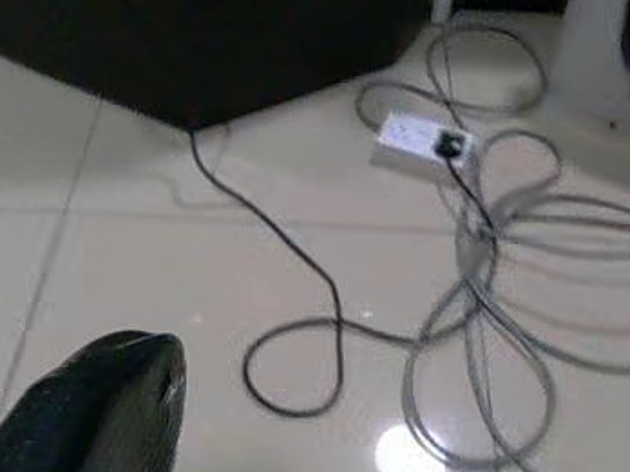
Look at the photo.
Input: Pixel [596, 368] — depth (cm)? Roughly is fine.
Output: 88 centimetres
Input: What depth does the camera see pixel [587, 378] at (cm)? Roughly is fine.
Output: 87 centimetres
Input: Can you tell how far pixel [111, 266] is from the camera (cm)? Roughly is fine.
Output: 97 centimetres
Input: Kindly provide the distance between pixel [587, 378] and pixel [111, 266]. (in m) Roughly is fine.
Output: 0.61 metres
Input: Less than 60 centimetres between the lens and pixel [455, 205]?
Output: nope
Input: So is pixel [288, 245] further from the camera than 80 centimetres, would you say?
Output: yep
